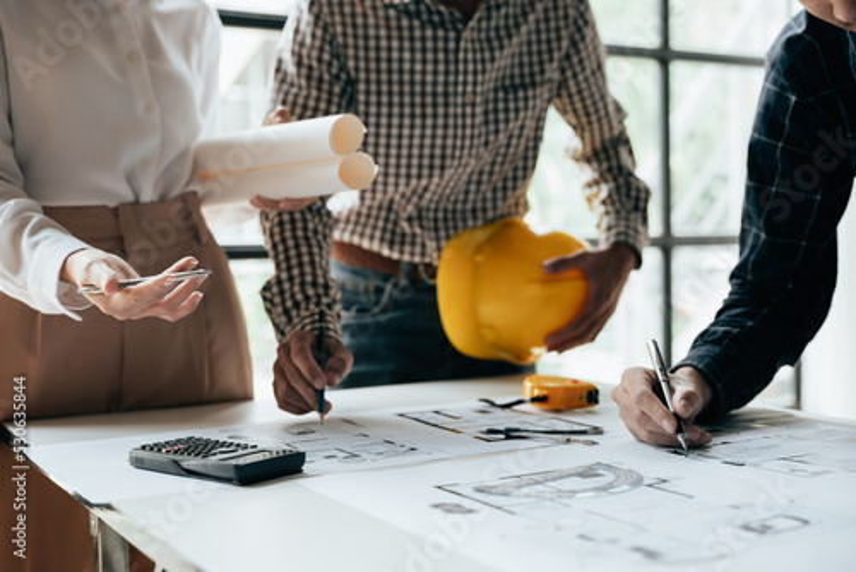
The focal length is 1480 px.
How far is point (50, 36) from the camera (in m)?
1.870
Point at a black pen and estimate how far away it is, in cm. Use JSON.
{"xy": [666, 391], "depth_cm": 170.6}
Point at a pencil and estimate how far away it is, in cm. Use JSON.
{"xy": [321, 363], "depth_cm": 193.6}
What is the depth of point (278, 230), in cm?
211.2
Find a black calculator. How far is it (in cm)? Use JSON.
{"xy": [218, 459], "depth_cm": 153.6}
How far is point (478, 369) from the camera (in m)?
2.331
